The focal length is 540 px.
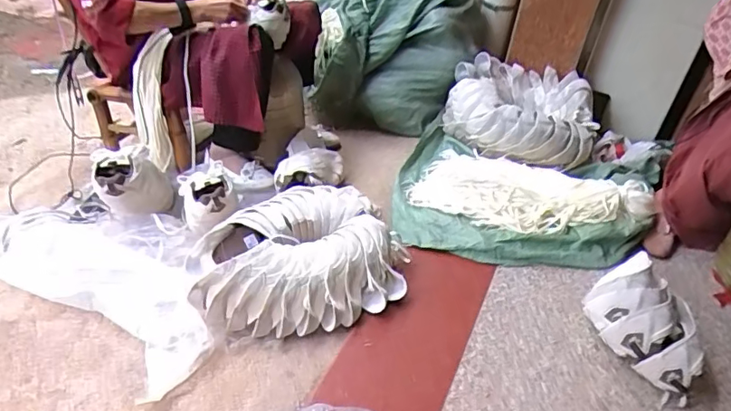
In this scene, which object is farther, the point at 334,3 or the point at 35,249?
the point at 334,3

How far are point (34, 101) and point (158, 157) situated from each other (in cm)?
80.9

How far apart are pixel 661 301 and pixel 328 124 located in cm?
129.4

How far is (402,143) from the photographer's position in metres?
1.705

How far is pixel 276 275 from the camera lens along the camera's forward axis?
43.25 inches

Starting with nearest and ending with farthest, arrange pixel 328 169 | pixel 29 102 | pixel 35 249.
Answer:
pixel 35 249 → pixel 328 169 → pixel 29 102

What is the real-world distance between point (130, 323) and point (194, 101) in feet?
2.446

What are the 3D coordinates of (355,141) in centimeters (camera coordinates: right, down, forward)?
(-3.5, -21.5, 183.3)

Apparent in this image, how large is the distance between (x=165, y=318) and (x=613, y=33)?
4.527 ft

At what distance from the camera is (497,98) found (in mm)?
1492

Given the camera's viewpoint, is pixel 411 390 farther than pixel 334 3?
No

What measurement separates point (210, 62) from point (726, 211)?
1.342m

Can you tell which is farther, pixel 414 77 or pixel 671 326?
pixel 414 77

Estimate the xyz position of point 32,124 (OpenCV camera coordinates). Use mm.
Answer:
(-1329, -323, 2164)

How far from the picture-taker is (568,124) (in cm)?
147.7

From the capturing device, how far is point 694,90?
1.573 metres

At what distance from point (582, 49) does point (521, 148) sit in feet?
1.256

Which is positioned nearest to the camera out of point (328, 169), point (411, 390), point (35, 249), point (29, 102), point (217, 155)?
point (411, 390)

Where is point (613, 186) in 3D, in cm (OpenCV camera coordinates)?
(61.4, -4.6, 134.2)

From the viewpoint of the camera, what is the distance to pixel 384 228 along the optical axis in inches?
47.26

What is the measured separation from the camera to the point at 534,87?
5.333 feet

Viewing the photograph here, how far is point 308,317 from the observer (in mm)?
1100

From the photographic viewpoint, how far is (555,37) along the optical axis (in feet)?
5.326
